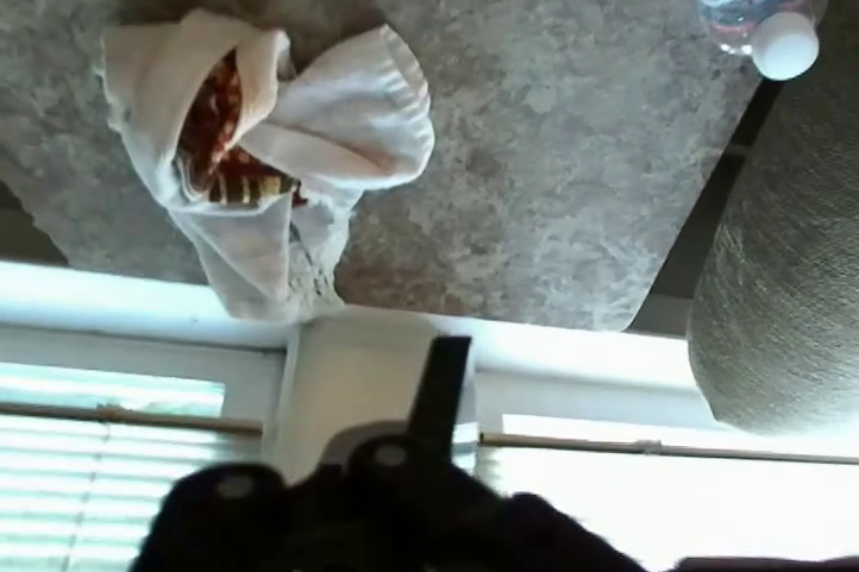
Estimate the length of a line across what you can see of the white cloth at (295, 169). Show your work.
Actual size ≈ 18.4 cm
Edge pixels: (130, 157), (413, 179)
Apparent size = √((413 − 130)² + (179 − 157)²) = 284 px
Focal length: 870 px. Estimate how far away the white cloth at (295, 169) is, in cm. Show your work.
Distance from the camera = focal length × actual size ÷ apparent size = 870 × 18.4 ÷ 284 = 56.4 cm
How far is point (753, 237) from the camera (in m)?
0.574
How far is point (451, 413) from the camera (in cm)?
12.7
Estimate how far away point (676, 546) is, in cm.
97.9
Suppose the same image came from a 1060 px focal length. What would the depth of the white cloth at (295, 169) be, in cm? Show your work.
Distance from the camera = focal length × actual size ÷ apparent size = 1060 × 18.4 ÷ 284 = 68.7 cm
